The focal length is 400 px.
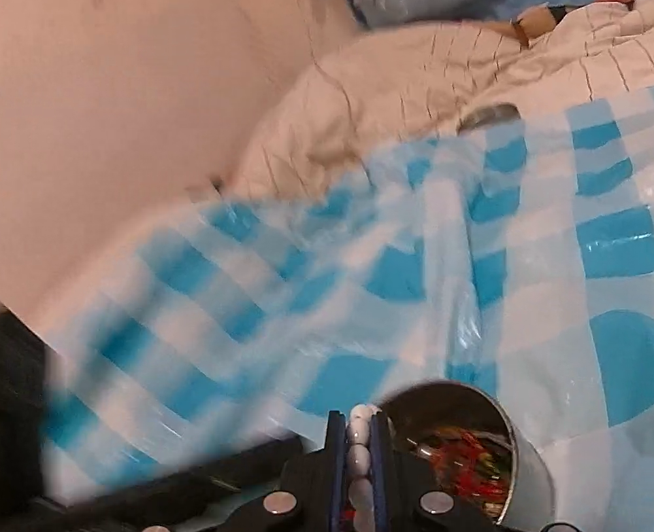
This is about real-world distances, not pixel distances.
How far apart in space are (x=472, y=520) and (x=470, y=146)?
0.44m

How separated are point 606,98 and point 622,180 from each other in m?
0.23

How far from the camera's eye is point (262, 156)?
728 mm

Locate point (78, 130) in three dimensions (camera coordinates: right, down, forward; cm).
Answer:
(-54.7, -31.8, 73.1)

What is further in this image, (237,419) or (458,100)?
(458,100)

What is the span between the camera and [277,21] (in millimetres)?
1067

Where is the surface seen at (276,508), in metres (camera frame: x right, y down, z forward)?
(-0.011, 0.046, 0.067)

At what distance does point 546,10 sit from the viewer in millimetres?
649

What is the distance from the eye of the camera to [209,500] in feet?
0.38

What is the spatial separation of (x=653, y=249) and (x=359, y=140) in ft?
2.04

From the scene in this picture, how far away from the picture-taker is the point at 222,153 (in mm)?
952

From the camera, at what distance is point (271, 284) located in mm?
504

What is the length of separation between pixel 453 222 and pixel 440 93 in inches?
20.84

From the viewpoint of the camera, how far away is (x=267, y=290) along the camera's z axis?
498mm

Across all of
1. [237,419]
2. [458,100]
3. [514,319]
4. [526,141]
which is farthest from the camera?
[458,100]

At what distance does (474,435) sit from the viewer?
0.16m

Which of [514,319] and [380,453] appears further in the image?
[514,319]

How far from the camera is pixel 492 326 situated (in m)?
0.23

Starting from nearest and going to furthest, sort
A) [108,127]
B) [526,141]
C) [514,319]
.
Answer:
[514,319] → [526,141] → [108,127]

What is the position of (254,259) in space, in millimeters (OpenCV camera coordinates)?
(-91, -9, 500)

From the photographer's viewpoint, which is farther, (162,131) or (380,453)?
(162,131)

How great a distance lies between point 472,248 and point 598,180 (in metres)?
0.13

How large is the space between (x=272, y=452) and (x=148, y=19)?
115.9 centimetres
